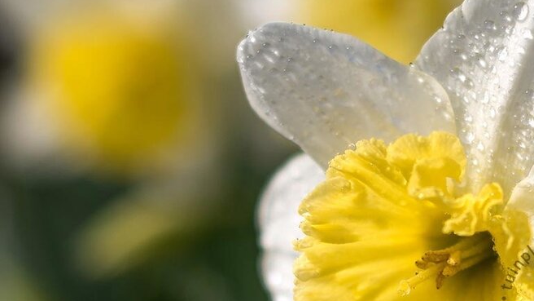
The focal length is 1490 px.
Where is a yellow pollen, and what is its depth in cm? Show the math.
Location: (451, 260)
Edges: (400, 288), (492, 241)
Span in pixels = √((492 − 400)² + (288 − 241)²) = 103 px
True span ≈ 1.7 cm
Distance = focal length × true span ÷ span in pixels = 1490 × 1.7 ÷ 103 = 24.6 cm
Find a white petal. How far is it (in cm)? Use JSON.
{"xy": [518, 73], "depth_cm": 23.3}
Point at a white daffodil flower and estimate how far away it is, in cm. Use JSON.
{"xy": [470, 252], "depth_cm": 25.4}
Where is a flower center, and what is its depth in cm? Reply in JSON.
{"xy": [404, 297], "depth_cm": 25.4}
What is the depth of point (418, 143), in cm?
23.9
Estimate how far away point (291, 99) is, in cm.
24.2
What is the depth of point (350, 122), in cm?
24.4
